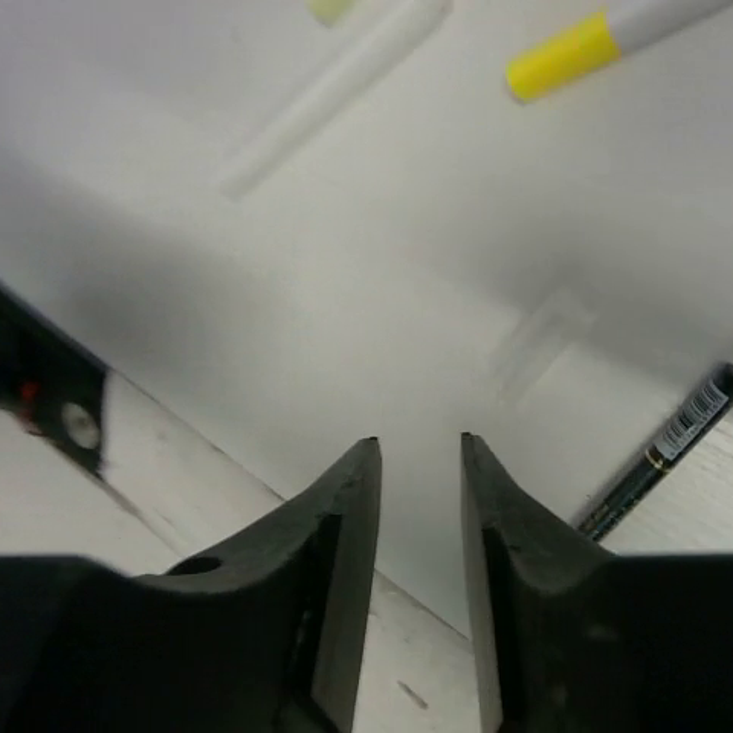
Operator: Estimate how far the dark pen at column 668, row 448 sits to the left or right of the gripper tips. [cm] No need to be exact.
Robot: 7 cm right
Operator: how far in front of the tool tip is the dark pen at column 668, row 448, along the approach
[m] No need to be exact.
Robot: 0.02 m
